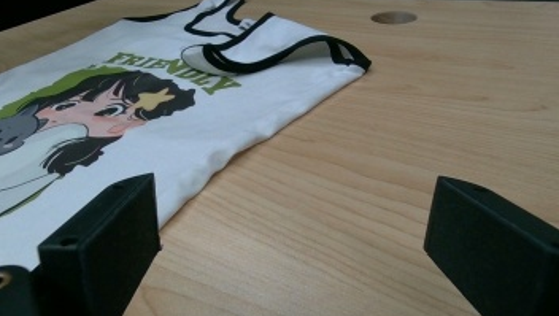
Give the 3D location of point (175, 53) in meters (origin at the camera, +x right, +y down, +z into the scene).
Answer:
(-0.111, -0.111, 0.364)

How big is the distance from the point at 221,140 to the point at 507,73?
223 millimetres

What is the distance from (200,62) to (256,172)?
0.495 feet

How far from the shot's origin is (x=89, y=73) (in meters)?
0.34

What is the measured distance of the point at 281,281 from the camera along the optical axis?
0.466 feet

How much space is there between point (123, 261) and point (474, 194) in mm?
84

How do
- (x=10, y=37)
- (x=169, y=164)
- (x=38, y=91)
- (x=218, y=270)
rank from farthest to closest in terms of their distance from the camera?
(x=10, y=37)
(x=38, y=91)
(x=169, y=164)
(x=218, y=270)

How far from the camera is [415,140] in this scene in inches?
8.40

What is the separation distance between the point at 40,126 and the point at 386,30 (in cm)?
33.5

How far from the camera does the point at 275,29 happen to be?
0.34m

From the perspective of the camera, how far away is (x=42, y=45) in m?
0.44

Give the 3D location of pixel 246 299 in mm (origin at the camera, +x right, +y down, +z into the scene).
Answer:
(-13, 57, 137)

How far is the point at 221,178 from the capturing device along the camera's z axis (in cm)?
19.8

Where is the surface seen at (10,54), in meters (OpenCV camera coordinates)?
(-0.344, -0.132, 0.423)

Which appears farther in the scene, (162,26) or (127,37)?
(162,26)

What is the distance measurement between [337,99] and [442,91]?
76 millimetres

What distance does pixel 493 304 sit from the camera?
7.7 centimetres

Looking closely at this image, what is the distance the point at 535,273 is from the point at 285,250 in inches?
4.01

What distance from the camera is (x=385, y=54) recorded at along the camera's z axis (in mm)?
321

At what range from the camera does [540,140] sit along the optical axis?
0.673ft

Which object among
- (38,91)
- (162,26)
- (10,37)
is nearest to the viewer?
(38,91)

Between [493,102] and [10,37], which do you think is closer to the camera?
[493,102]

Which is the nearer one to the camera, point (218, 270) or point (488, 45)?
point (218, 270)
